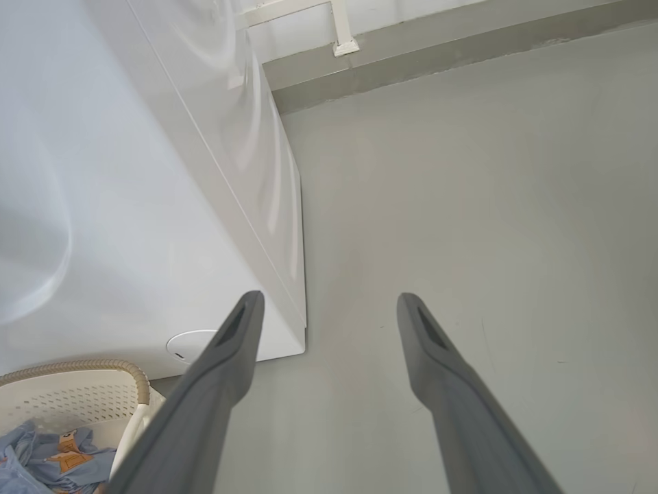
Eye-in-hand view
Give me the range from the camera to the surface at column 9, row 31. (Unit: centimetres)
Maybe 14.9 cm.
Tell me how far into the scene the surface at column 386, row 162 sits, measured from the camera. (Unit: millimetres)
About 650 mm.
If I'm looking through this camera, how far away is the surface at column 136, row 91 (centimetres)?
Close to 18.0 cm.
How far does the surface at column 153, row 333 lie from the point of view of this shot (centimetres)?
Approximately 36.8 cm.
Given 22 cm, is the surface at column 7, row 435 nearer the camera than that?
Nope.
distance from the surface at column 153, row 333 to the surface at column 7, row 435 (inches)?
Close to 10.4 in.
